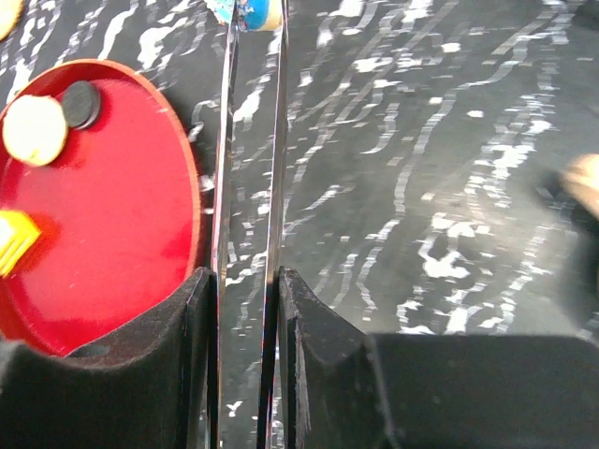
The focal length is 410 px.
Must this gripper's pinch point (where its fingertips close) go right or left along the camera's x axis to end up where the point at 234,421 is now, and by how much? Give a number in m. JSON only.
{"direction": "left", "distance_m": 0.033}

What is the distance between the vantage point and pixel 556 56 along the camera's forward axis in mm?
259

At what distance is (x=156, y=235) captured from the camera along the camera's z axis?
1.158ft

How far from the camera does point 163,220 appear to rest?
0.351 metres

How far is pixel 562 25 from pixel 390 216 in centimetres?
15.3

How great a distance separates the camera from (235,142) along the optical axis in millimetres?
334

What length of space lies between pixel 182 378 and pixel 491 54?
27.7 centimetres

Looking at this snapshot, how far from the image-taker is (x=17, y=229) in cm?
38.4

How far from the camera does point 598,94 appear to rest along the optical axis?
251mm

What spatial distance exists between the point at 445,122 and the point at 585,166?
98 millimetres

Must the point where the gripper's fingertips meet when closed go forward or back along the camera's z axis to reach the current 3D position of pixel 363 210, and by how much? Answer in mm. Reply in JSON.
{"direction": "forward", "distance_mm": 148}

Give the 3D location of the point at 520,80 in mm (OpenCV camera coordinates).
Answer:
(138, -90, 265)

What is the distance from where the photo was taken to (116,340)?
7.8 centimetres

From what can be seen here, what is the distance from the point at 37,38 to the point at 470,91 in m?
0.443

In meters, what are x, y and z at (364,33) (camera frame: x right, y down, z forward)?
(0.047, -0.139, 0.300)

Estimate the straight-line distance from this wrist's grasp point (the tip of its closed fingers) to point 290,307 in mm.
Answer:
48

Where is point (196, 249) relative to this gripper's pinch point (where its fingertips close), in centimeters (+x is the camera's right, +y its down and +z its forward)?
(-6.1, 0.0, 16.6)

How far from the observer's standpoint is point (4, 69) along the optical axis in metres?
0.443

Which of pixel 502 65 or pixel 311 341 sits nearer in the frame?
pixel 311 341

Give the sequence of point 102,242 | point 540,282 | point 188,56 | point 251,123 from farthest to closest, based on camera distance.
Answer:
point 102,242
point 188,56
point 251,123
point 540,282

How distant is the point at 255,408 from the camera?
1.044 feet

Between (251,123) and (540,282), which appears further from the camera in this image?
(251,123)

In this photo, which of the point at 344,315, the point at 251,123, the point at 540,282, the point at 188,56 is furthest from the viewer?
the point at 188,56

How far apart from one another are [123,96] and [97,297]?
0.637 feet

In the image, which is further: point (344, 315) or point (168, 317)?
point (344, 315)

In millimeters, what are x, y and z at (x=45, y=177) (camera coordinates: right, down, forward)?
(-270, -50, 409)

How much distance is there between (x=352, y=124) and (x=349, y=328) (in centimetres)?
23.3
